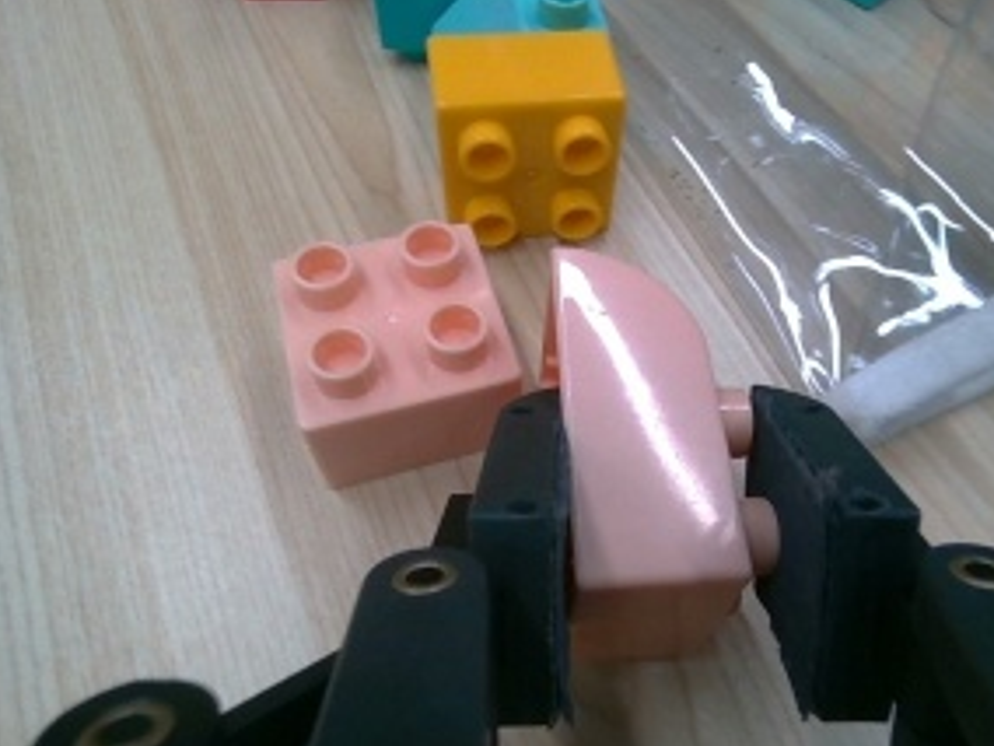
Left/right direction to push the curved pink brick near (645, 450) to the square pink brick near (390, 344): left.
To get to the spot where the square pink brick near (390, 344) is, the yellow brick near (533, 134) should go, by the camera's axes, 20 millimetres left, 36 millimetres down and 16 millimetres back.
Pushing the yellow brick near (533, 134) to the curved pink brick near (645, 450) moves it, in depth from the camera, closer
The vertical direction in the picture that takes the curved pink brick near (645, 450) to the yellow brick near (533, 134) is up.
